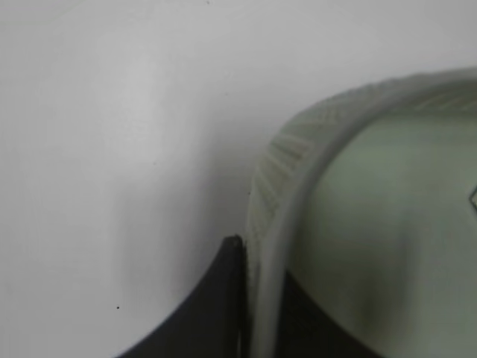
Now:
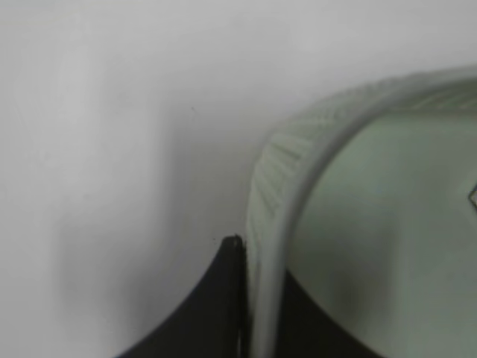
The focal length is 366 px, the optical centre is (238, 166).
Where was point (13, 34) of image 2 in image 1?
[86, 43]
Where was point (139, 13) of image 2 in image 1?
[171, 20]
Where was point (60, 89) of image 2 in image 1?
[120, 80]
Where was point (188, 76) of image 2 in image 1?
[209, 62]
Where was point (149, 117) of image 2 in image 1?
[183, 95]
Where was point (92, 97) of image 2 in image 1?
[142, 83]
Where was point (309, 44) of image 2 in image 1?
[299, 30]
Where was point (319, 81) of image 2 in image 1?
[309, 58]
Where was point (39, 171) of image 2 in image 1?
[109, 140]
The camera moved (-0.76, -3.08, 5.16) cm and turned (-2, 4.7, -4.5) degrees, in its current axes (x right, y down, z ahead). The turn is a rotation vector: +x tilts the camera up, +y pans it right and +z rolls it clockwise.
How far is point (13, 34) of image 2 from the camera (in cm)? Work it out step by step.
In image 1: (86, 43)
Lens distortion: small
Without the rotation = (86, 43) rotated by (2, -4.7, 4.5) degrees = (59, 10)
Parallax in x = 59 - 13 = 46 px
Pixels from centre = 59 - 238 = -179 px
Depth = (focal length * move right - pixels from centre * move ahead) / parallax = (366 * (-0.76) - (-179) * 5.16) / 46 = (-278.16 - (-923.64)) / 46 = 645.48 / 46 = 14.0 cm
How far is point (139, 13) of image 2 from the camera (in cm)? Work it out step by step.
In image 1: (171, 20)
Lens distortion: small
Without the rotation = (171, 20) rotated by (2, -4.7, 4.5) degrees = (151, -4)
Parallax in y = -4 - 13 = -17 px
Pixels from centre = -4 - 166 = -170 px
Depth = (focal length * move down - pixels from centre * move ahead) / parallax = (366 * (-3.08) - (-170) * 5.16) / (-17) = (-1127.28 - (-877.2)) / (-17) = -250.08 / (-17) = 14.7 cm
